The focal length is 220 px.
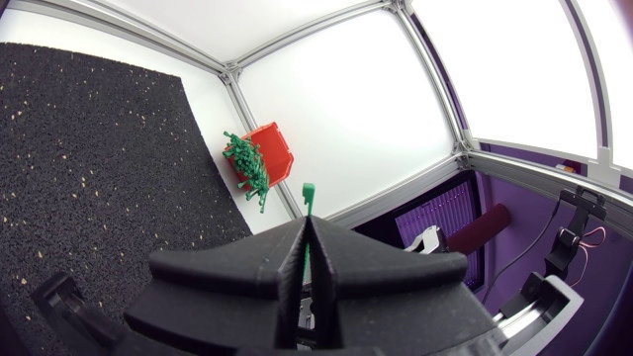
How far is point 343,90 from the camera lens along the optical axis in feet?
2.645

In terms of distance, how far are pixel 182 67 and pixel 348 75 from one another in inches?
22.78

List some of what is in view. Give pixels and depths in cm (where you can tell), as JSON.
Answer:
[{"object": "tie", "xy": [309, 196]}, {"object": "red box", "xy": [274, 151], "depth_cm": 72.1}]

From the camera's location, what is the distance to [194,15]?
16.27 inches

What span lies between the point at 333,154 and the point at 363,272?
817 mm

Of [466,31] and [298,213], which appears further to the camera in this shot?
[298,213]

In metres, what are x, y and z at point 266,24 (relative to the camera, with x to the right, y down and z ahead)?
(-0.135, -0.455, 0.638)

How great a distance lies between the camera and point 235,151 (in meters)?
0.444

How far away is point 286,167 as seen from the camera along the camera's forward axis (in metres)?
0.644

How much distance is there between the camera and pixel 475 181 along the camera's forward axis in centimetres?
234.6

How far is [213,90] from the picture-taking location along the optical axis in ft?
2.159

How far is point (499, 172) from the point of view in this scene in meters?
0.558

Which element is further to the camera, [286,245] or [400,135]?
[400,135]

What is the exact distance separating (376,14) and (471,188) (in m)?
2.686

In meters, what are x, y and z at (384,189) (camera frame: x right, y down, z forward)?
(0.308, 0.113, 0.855)

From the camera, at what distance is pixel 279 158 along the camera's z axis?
0.721 metres

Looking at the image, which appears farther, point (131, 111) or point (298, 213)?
point (298, 213)

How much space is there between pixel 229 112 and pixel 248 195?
1.283 feet
